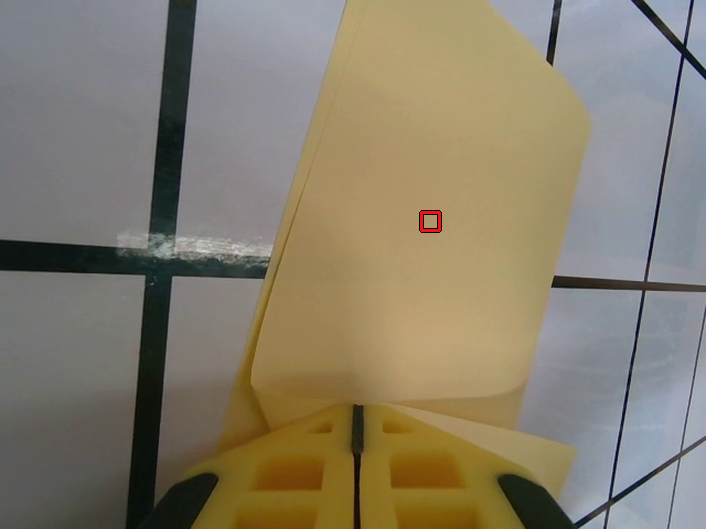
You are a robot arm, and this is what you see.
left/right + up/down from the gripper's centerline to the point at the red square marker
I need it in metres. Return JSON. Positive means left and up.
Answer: {"left_m": -0.017, "up_m": 0.036}
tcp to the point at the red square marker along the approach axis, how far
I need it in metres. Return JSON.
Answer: {"value_m": 0.028}
